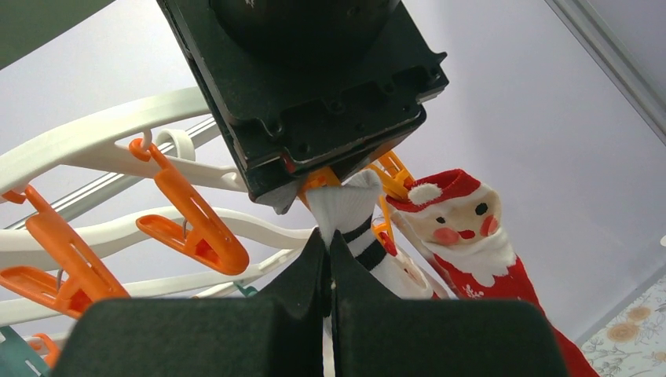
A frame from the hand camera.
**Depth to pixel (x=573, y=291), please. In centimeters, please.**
55.7

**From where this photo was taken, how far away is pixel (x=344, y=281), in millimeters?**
87

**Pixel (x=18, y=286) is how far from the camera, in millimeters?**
154

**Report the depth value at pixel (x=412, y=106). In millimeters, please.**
113

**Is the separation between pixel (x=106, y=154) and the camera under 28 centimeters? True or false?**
true

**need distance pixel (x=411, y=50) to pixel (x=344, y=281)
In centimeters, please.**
7.8

